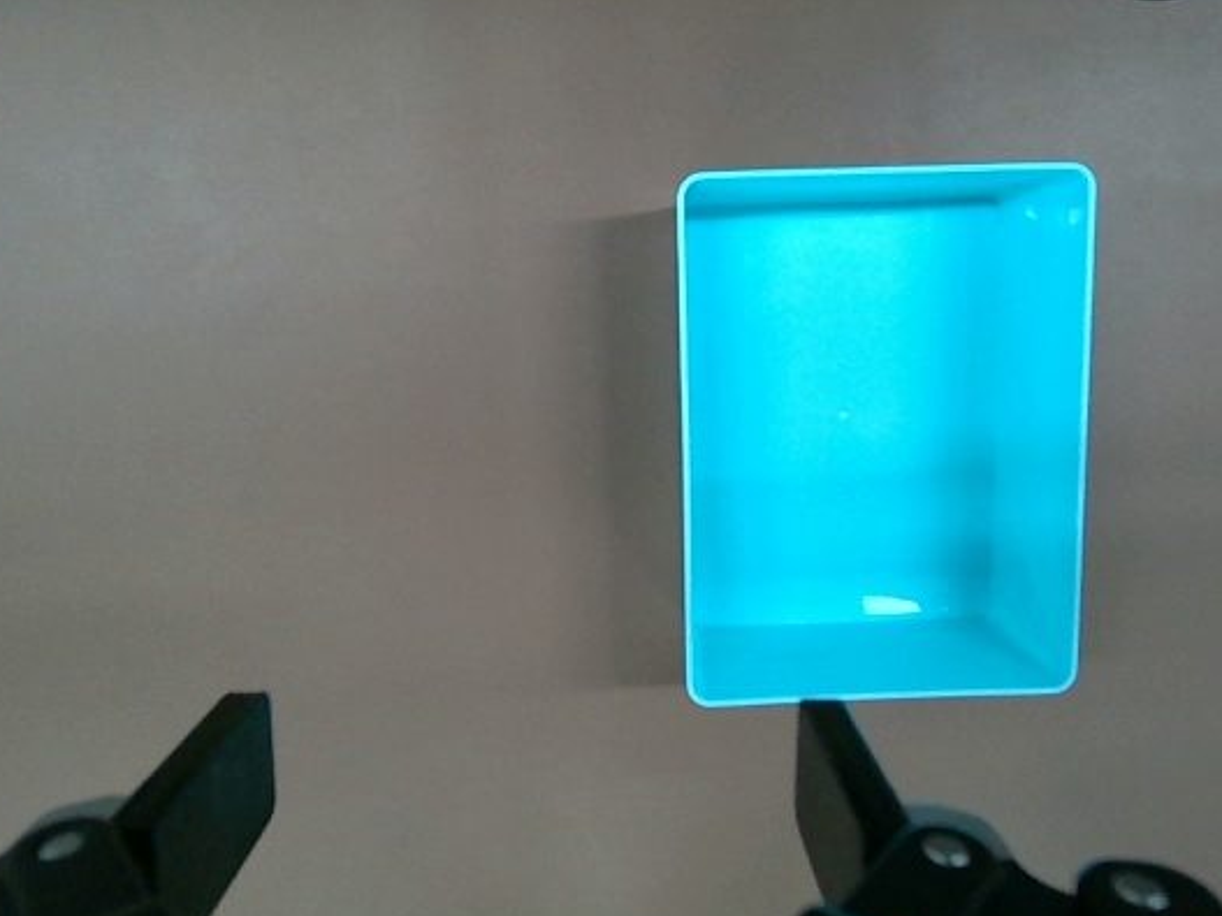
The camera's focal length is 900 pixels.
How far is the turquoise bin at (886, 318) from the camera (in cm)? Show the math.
Real size ≈ 25.1 cm
Opposite edges: (682, 438), (1085, 429)
Size in pixels = sqrt((1085 - 682)^2 + (438 - 429)^2) = 403 px
Distance from the camera = focal length * real size / size in pixels = 900 * 25.1 / 403 = 56.1 cm
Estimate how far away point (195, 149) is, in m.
0.604
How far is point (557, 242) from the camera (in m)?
0.613
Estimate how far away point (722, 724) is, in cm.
65.6
